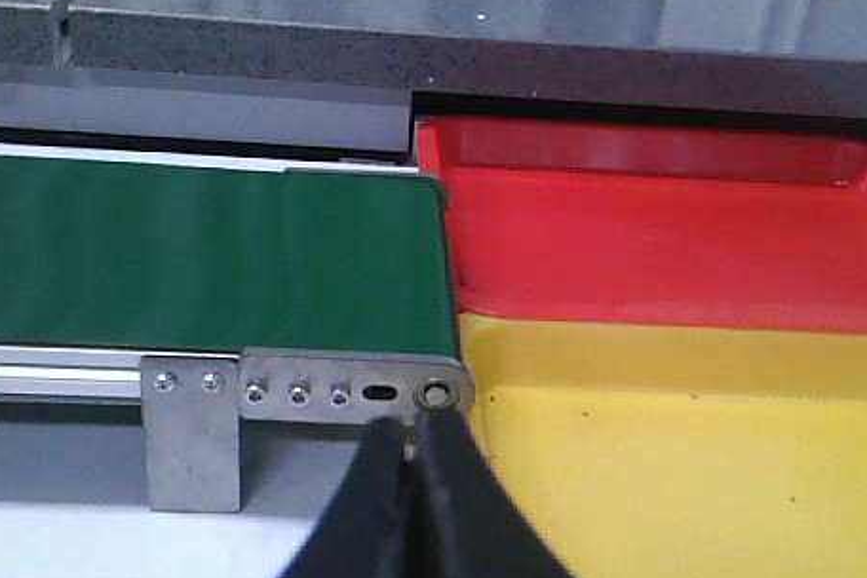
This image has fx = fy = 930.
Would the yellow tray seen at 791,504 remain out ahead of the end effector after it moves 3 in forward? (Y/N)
Y.
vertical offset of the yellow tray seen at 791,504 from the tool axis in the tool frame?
Down by 6.2 in.
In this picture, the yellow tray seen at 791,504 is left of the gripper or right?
Right.
